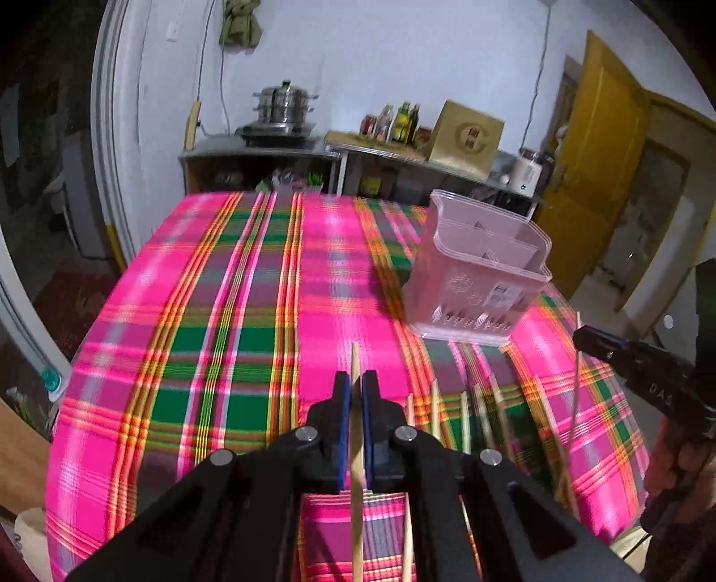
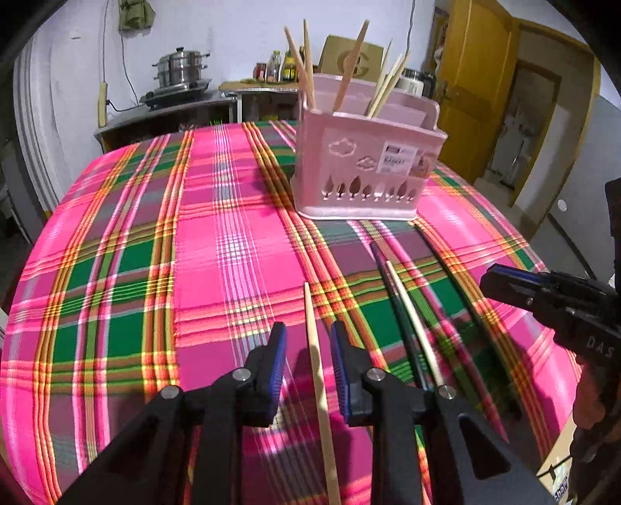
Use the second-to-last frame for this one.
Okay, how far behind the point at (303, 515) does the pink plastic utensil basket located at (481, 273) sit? With the point at (303, 515) set to zero depth, the pink plastic utensil basket located at (481, 273) sits at 9.7 cm.
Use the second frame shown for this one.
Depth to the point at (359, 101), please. In camera coordinates, the point at (359, 101) has a depth of 19.3 cm.
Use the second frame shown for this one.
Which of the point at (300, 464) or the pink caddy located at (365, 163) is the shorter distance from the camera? Between the point at (300, 464) and the pink caddy located at (365, 163), the one more in the foreground is the point at (300, 464).
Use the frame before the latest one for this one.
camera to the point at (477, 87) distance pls Looking through the camera, the point at (477, 87) is about 108.8 cm away.
